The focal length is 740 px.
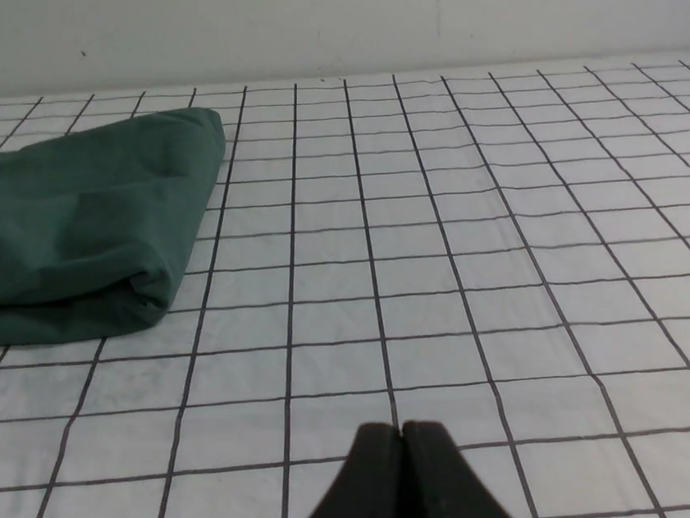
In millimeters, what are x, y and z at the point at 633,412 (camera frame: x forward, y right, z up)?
(328, 130, -69)

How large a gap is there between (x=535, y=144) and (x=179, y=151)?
10.99 inches

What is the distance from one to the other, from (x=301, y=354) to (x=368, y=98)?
15.69 inches

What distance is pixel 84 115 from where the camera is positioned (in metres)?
0.716

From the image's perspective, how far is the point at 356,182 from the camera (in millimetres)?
562

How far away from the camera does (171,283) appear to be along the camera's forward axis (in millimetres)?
408

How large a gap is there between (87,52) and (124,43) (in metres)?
0.038

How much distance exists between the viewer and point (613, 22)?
0.767m

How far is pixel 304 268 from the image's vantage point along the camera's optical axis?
0.461m

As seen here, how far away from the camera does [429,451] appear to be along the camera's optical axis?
3.97 inches

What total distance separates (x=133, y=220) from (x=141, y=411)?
0.392 ft

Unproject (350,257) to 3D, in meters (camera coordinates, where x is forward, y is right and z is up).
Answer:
(0.466, 0.004, 0.001)

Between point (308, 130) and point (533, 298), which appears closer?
point (533, 298)

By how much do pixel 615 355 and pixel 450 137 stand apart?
0.305m

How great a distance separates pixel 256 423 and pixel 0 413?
0.128m

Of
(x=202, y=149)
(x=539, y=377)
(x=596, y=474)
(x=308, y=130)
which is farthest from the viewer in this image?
(x=308, y=130)

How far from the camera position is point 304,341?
394 mm

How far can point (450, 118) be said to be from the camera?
66.3 cm

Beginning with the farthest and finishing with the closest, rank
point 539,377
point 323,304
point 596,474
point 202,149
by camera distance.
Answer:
1. point 202,149
2. point 323,304
3. point 539,377
4. point 596,474

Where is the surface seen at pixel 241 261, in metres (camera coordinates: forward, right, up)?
(0.473, -0.065, -0.002)

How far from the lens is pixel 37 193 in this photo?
50.4 centimetres

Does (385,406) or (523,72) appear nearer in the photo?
(385,406)

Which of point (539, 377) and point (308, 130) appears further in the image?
point (308, 130)
